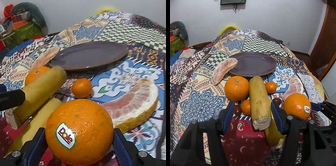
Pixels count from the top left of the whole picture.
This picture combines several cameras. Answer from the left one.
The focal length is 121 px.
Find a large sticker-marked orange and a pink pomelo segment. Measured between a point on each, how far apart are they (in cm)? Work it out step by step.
Large sticker-marked orange: at (79, 132), depth ≈ 8.7 cm
Pink pomelo segment: at (132, 104), depth ≈ 14.0 cm
Difference across the image ≈ 6.9 cm
Depth difference = 14.0 - 8.7 = 5.3 cm
Distance = sqrt(difference across the image^2 + depth difference^2) = sqrt(6.9^2 + 5.3^2) = 8.7 cm
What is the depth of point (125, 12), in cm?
48.0
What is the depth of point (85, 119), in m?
0.09
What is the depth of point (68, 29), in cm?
44.8
